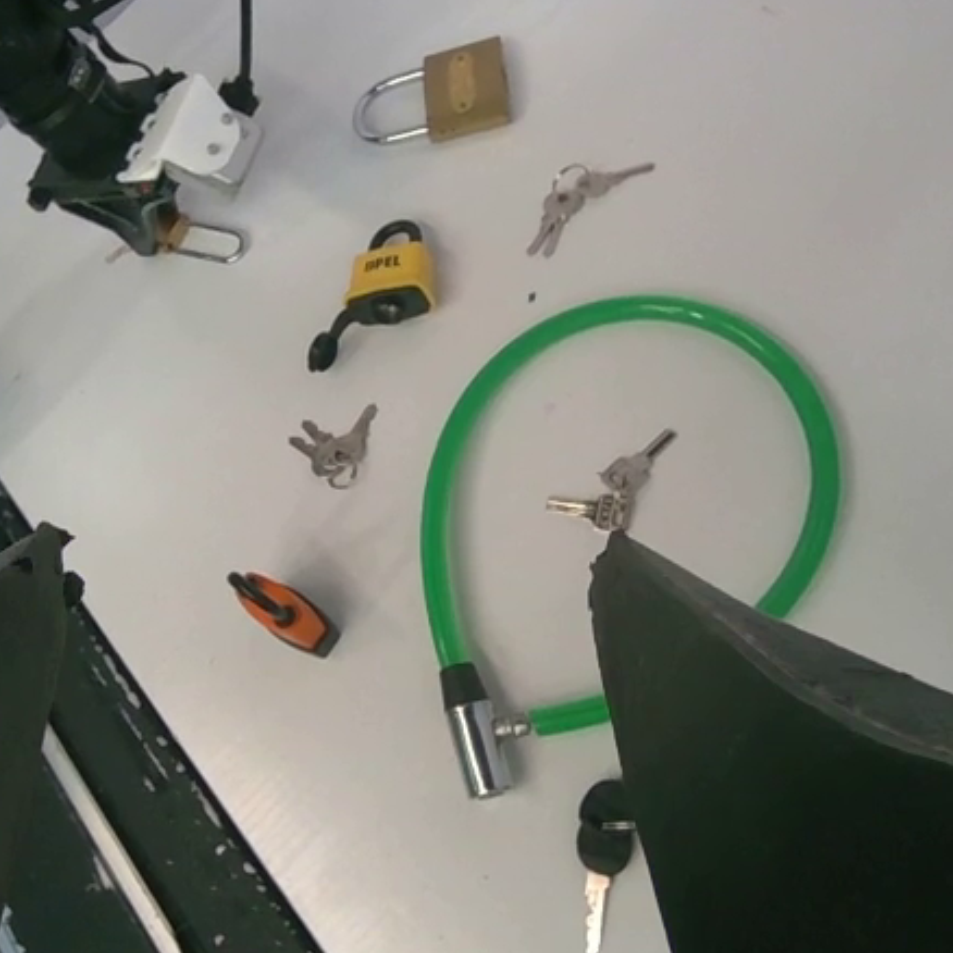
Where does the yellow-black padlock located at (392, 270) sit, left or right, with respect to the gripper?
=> For the yellow-black padlock located at (392, 270), it's right.
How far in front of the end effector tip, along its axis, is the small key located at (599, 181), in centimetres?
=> I'd say 36.7 centimetres.
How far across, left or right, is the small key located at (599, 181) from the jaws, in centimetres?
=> Estimate: 14.9 centimetres right.
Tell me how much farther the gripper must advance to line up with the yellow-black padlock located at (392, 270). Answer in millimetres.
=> I'd say 322 millimetres.
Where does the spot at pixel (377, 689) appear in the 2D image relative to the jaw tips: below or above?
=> The spot at pixel (377, 689) appears below the jaw tips in the 2D image.
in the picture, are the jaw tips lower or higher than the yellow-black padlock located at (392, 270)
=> In the picture, the jaw tips appear lower than the yellow-black padlock located at (392, 270).
